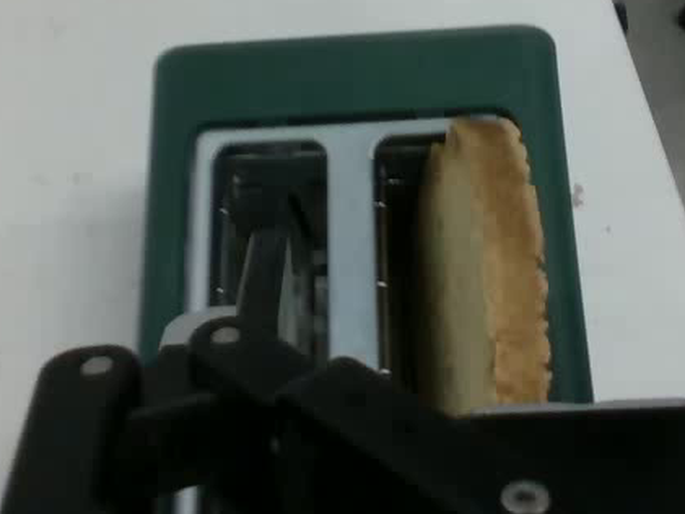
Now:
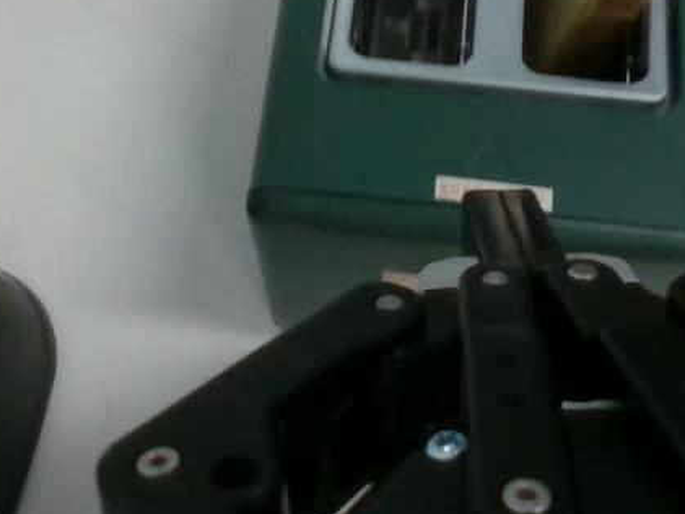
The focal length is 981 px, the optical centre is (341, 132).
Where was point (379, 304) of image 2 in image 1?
out of view
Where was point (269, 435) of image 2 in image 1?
on the gripper
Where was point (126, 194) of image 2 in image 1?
out of view
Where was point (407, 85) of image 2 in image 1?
out of view
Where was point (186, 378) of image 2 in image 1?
out of view
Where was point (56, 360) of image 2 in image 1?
out of view
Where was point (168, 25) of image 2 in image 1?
hidden
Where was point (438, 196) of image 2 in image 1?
out of view
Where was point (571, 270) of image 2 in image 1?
out of view
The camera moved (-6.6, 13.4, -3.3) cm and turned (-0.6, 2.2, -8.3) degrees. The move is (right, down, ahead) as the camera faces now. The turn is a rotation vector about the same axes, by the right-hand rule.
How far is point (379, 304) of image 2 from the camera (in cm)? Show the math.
Same point in image 1: out of view, so can't triangulate
Depth by eye ~ 14.3 cm
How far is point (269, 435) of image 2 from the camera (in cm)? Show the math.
Same point in image 1: it moves with the camera, so can't triangulate
Depth by eye ~ 11.3 cm
